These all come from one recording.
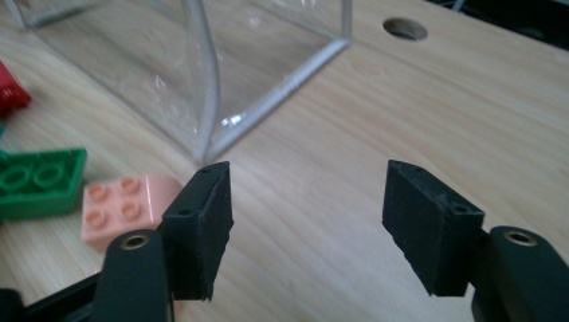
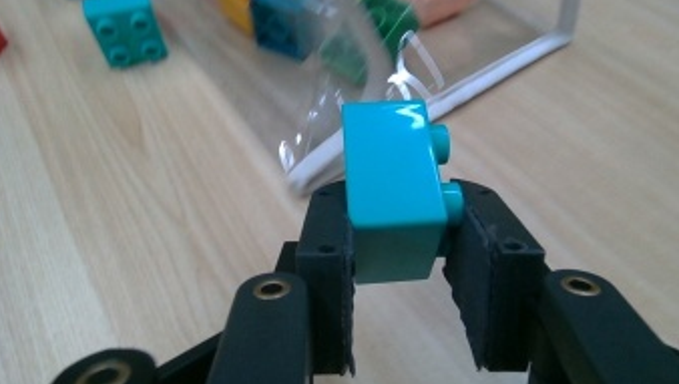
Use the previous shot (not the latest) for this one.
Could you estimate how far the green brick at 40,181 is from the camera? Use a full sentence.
The green brick at 40,181 appears at a camera distance of 15.7cm.
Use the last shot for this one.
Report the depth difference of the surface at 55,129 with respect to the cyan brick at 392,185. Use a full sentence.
Along the depth axis, the surface at 55,129 lies beyond the cyan brick at 392,185 by 12.8cm.
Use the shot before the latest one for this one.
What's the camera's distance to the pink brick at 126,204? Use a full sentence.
The camera sees the pink brick at 126,204 at a depth of 15.0cm.
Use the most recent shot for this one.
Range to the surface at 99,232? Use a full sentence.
Relative to the camera, the surface at 99,232 sits at a depth of 18.2cm.
